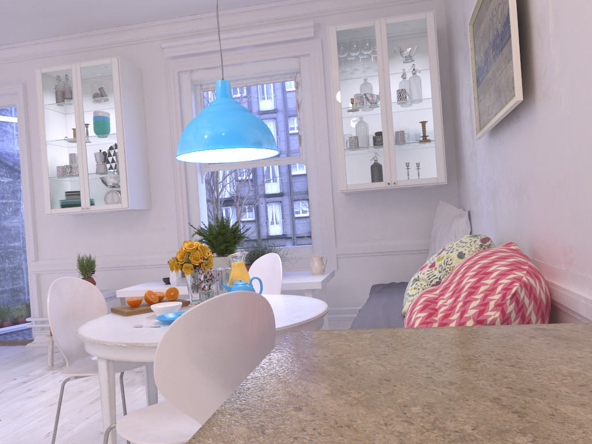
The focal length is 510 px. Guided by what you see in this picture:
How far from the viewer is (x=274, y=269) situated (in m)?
3.21

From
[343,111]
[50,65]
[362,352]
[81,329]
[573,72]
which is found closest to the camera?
[362,352]

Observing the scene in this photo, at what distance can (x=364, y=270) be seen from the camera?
14.4ft

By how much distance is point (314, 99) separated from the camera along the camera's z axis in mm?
4450

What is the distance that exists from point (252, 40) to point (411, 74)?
145 centimetres

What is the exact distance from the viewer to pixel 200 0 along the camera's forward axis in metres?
4.29

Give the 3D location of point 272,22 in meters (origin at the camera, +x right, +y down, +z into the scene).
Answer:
(-0.21, -1.75, 4.50)

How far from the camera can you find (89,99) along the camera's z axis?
4435mm

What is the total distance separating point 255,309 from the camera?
5.10 feet

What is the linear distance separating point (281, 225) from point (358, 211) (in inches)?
144

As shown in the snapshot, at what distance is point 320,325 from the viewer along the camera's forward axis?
2.27 meters

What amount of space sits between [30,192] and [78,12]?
1773 millimetres

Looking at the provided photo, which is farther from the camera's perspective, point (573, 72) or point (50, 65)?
point (50, 65)

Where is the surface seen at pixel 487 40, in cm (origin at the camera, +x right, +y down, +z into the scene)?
(84, -80, 225)

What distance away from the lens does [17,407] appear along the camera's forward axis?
319 centimetres

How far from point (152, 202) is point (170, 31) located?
5.16 feet

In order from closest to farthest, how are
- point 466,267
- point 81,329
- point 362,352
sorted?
point 362,352
point 466,267
point 81,329

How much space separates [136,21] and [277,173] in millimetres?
3683

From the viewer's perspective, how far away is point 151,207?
4.76 metres

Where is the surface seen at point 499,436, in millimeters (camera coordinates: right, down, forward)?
(170, 180, 430)

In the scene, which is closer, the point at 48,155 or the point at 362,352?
the point at 362,352

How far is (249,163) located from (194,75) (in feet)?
3.11

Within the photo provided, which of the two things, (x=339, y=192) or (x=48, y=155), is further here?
(x=48, y=155)
